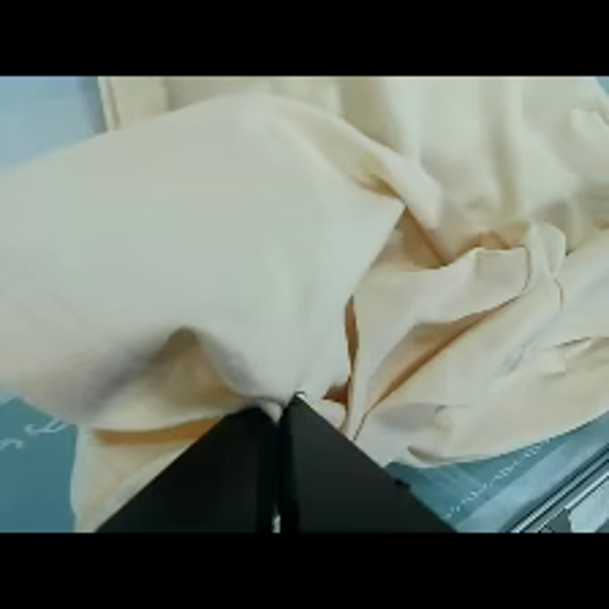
Could you check if point (61, 140) is closer to the camera than 4 in? Yes or no? No
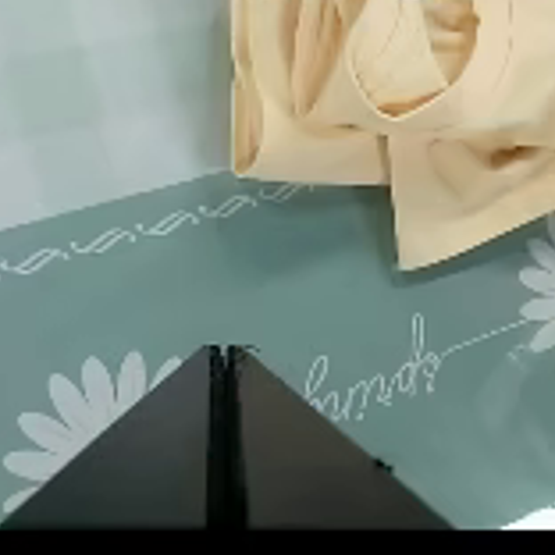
Could you check if point (19, 101) is closer to the camera than 30 in? Yes or no? Yes
